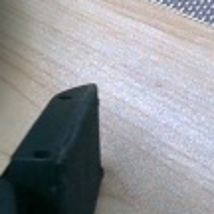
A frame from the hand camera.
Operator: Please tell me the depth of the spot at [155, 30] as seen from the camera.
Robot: 13.2 cm
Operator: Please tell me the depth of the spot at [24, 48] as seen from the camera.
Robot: 13.5 cm
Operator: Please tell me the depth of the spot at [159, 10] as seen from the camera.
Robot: 13.5 cm
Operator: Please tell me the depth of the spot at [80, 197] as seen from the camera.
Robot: 8.1 cm
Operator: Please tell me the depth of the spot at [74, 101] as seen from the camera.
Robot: 9.1 cm
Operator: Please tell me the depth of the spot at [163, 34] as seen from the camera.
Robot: 13.0 cm
